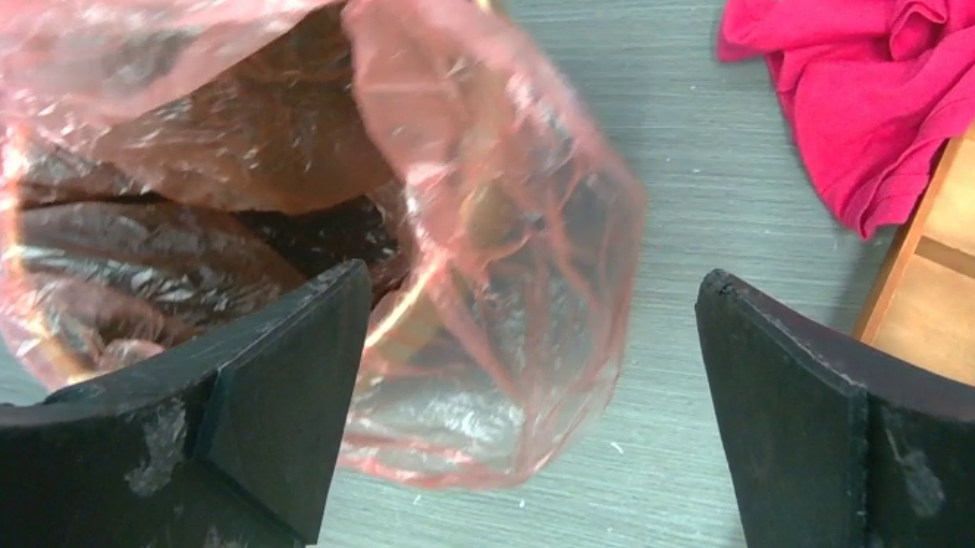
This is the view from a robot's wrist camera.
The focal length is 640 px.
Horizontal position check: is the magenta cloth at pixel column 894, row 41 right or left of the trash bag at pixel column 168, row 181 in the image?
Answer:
right
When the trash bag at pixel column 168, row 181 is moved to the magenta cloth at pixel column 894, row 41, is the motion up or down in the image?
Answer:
up
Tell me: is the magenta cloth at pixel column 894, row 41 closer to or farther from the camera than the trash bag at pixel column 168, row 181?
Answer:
farther
